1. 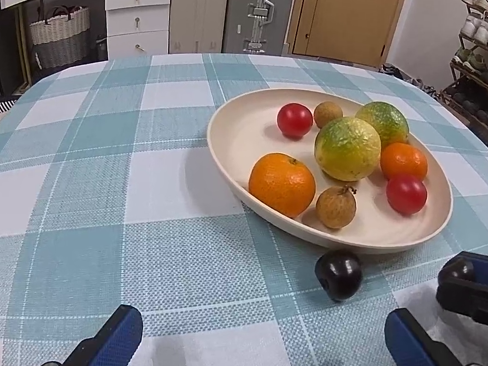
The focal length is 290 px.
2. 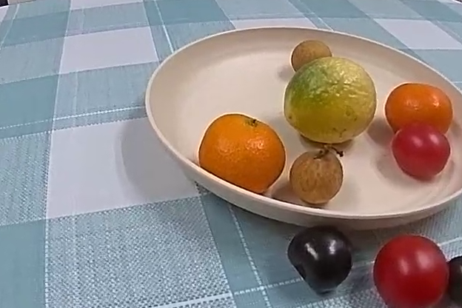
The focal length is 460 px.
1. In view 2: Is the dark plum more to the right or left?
right
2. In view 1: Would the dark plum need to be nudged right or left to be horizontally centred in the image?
left
